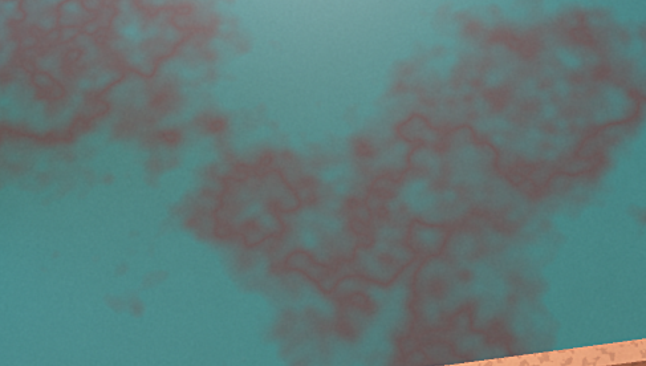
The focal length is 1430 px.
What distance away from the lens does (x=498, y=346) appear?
417 mm

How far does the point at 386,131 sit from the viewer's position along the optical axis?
0.459 m

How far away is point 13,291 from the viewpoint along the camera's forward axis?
1.449 ft

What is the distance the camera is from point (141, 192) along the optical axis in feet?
1.496

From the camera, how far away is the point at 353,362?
419 millimetres

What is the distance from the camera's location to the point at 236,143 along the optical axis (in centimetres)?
46.2

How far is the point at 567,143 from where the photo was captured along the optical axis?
45.1 centimetres
